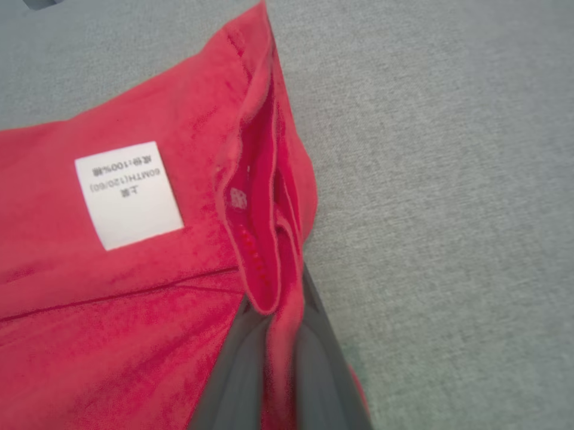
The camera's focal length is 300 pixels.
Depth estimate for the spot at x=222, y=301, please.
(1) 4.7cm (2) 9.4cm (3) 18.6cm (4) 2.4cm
2
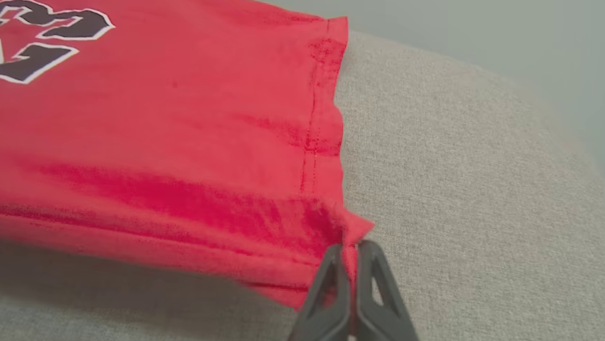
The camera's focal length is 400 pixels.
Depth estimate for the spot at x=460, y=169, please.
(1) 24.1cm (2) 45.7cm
1
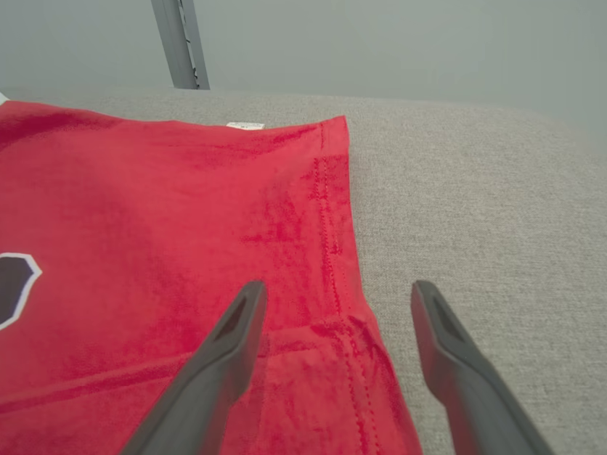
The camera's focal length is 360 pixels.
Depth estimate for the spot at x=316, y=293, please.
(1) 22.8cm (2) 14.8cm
2
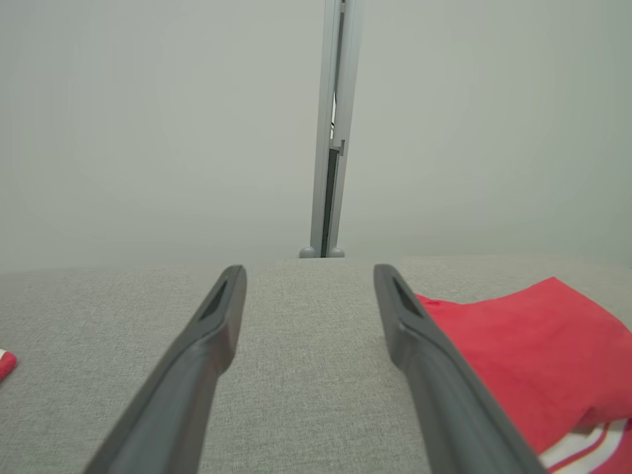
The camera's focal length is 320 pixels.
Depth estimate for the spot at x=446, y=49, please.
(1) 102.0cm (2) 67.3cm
2
